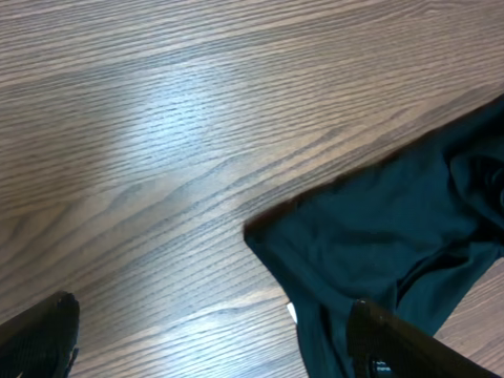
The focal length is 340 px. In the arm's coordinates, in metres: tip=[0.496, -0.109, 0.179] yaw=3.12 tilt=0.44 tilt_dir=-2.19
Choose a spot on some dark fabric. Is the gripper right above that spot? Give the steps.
Dark fabric: pixel (393, 239)
Spot straight below the gripper: (154, 209)
Gap right in the picture ~ 0.214 m
Gap up in the picture ~ -0.030 m
Picture right, in the arm's axes = (cos(yaw), sin(yaw)) = (cos(3.12), sin(3.12)) = (-1.000, 0.022)
Picture up, in the arm's axes = (-sin(yaw), cos(yaw)) = (-0.022, -1.000)
Move = gap right * picture right + gap up * picture up = 0.214 * (-1.000, 0.022) + (-0.030) * (-0.022, -1.000) = (-0.213, 0.035) m
New position = tip + move = (0.496, -0.109) + (-0.213, 0.035) = (0.283, -0.074) m
Length of the move = sqrt((-0.213)**2 + 0.035**2) = 0.216 m
Lined up (within 0.02 m)? 0.216 >= 0.02, so no
